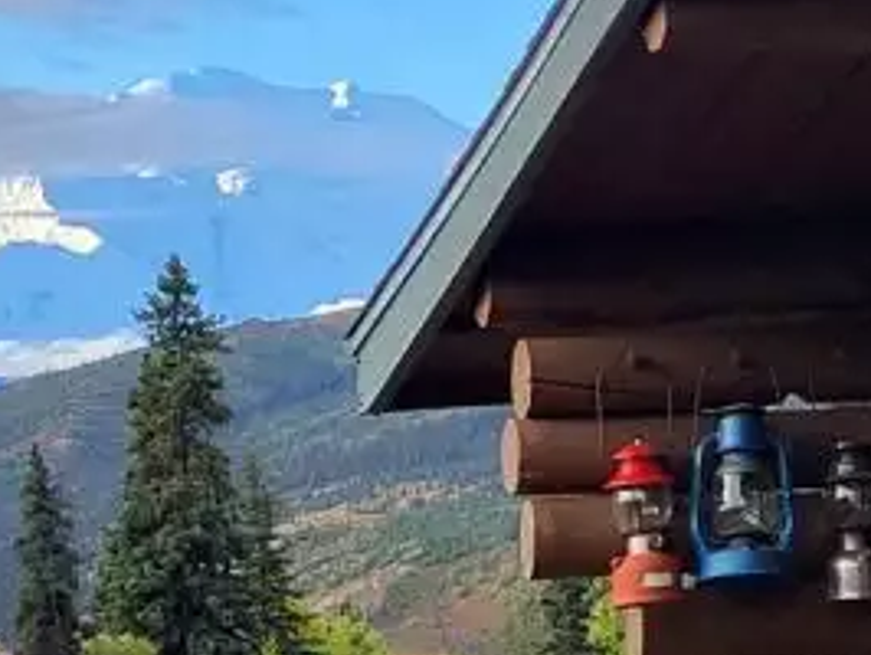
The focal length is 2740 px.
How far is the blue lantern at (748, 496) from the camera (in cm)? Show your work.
Edge pixels: (741, 405), (741, 587)
Real span ≈ 36.3 cm
Apparent span = 587 − 405 = 182 px
Depth = focal length × real span / apparent span = 2740 × 36.3 / 182 = 546.5 cm
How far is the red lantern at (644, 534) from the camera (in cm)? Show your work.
Edge pixels: (641, 438), (646, 605)
Real span ≈ 33.3 cm
Apparent span = √((646 − 641)² + (605 − 438)²) = 167 px
Depth = focal length × real span / apparent span = 2740 × 33.3 / 167 = 546.4 cm
